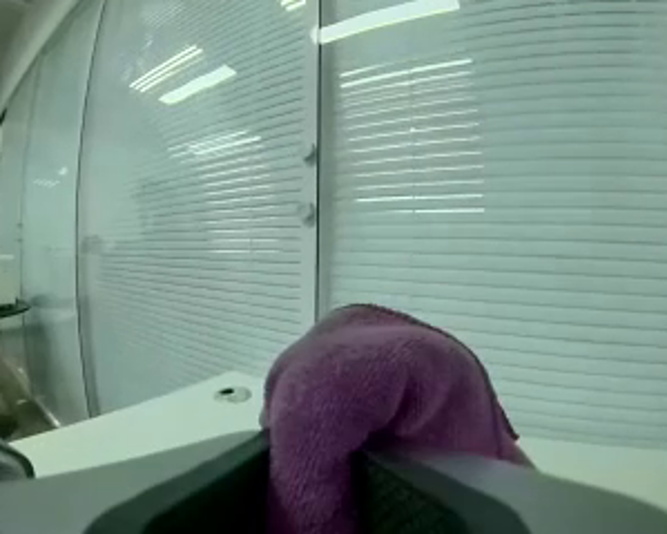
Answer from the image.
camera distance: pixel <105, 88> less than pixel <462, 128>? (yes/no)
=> No.
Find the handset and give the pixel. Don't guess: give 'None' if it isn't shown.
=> None
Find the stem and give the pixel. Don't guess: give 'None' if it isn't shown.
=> None
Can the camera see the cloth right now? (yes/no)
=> Yes.
